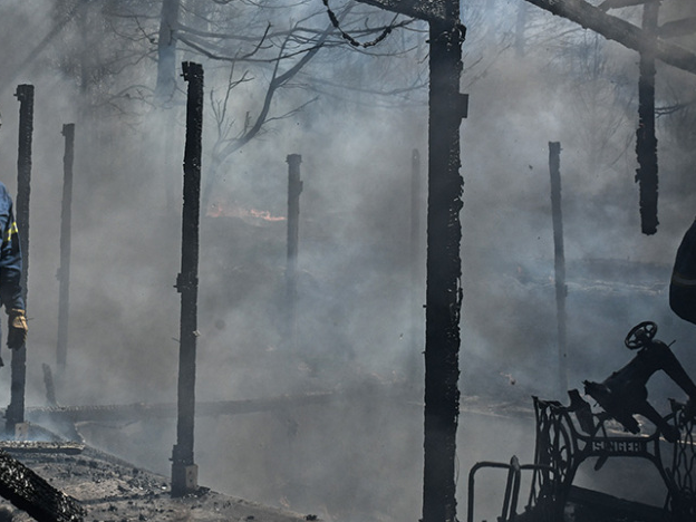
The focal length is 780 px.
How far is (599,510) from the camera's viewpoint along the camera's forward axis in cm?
598

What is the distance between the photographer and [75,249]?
66.9 ft

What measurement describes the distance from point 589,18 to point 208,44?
15014 millimetres

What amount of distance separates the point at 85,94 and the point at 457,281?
19900 mm

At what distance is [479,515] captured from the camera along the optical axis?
12823mm

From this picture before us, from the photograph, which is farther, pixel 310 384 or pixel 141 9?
pixel 141 9

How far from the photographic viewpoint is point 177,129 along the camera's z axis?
25035mm

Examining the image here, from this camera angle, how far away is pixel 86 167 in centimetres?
2410

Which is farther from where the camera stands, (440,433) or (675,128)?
(675,128)

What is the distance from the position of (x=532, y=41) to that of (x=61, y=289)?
20302 millimetres

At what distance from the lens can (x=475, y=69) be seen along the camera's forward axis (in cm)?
2929

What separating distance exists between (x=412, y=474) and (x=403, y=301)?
7150 mm

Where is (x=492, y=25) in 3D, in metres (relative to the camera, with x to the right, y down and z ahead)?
(4.96, -8.26, 27.99)

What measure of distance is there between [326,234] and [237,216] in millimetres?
3393

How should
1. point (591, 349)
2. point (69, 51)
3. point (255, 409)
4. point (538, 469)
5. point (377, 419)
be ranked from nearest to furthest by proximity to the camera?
point (538, 469)
point (255, 409)
point (377, 419)
point (591, 349)
point (69, 51)

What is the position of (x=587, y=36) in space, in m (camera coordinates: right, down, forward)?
(7.53, -7.20, 25.99)

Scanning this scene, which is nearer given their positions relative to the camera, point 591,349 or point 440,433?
point 440,433

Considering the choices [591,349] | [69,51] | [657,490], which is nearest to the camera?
[657,490]

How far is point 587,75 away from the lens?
2664 centimetres

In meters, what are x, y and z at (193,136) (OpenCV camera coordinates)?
(-1.35, -1.09, 6.67)

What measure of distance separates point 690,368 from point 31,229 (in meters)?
17.8

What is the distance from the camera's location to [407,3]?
516 centimetres

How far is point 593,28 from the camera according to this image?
7570mm
